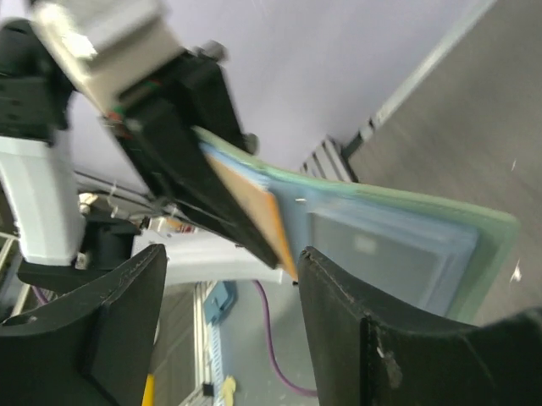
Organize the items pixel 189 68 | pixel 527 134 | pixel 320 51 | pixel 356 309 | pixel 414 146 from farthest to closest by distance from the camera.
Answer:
pixel 320 51 → pixel 414 146 → pixel 527 134 → pixel 189 68 → pixel 356 309

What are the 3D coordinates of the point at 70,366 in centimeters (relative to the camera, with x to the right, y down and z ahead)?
(-3.6, 2.9, 6.1)

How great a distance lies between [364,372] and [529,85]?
0.487m

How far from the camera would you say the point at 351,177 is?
2.127 feet

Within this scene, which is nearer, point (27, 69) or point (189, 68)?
point (189, 68)

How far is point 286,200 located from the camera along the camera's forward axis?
0.177 meters

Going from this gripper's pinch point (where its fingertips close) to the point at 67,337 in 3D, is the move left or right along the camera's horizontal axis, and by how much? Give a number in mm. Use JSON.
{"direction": "left", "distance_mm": 18}

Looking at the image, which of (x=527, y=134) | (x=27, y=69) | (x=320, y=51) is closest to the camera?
(x=27, y=69)

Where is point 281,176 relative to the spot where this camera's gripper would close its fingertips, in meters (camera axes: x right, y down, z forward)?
(0.022, -0.032, 0.021)

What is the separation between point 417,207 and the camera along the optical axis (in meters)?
0.145

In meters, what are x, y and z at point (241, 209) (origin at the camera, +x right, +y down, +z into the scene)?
(-0.017, 0.004, 0.213)

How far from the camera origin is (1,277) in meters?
3.369

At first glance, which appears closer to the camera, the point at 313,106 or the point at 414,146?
the point at 414,146

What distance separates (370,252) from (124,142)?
144 millimetres

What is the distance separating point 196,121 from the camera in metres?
0.200

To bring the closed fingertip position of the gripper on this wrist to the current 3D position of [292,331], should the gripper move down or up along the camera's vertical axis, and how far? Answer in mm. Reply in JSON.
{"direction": "down", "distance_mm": 202}

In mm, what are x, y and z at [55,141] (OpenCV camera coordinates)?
(-173, -50, 279)

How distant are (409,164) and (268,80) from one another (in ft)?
0.892

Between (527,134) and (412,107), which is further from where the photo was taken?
(412,107)

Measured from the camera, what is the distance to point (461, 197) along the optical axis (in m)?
0.461

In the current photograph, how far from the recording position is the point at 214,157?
0.645 ft

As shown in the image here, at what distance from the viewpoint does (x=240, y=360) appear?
0.726 m

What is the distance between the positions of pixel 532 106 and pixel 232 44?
40.9 cm

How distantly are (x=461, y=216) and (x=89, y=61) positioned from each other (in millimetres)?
173

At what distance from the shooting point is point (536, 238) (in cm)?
38.2

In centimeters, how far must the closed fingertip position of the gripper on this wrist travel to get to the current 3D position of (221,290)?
73.0

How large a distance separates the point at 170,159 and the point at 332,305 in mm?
127
